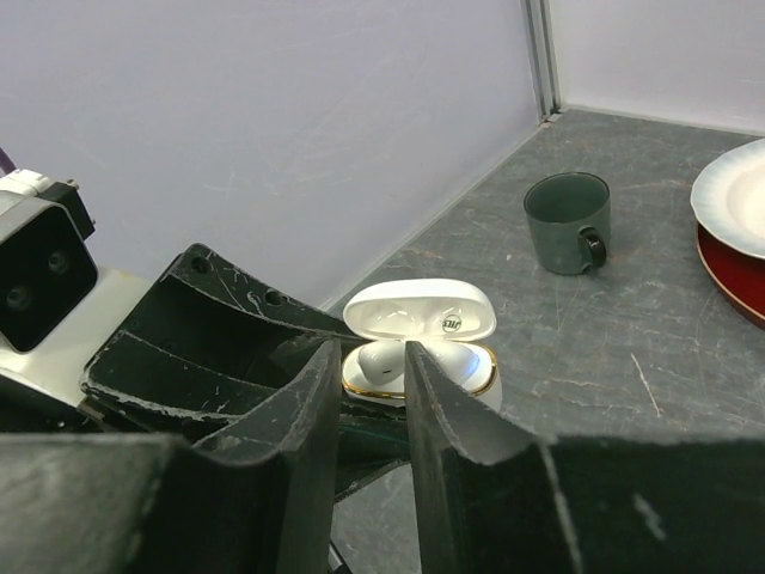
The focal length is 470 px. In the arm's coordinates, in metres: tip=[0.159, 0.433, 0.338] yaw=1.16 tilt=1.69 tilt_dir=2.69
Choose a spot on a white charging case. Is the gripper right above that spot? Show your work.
White charging case: pixel (412, 310)
Spot straight below the gripper: (386, 372)
Offset right in the picture ~ 0.013 m
Offset up in the picture ~ 0.015 m
Picture right, in the arm's axes = (cos(yaw), sin(yaw)) = (cos(1.16), sin(1.16)) = (0.399, 0.917)
Picture up, in the arm's axes = (-sin(yaw), cos(yaw)) = (-0.917, 0.399)
Move = offset right * picture right + offset up * picture up = 0.013 * (0.399, 0.917) + 0.015 * (-0.917, 0.399) = (-0.009, 0.018) m
Target = tip + move = (0.159, 0.433) + (-0.009, 0.018) = (0.150, 0.451) m
Distance to move = sqrt((-0.009)**2 + 0.018**2) = 0.02012 m
Lined up (within 0.02 m)? 0.02012 >= 0.02, so no
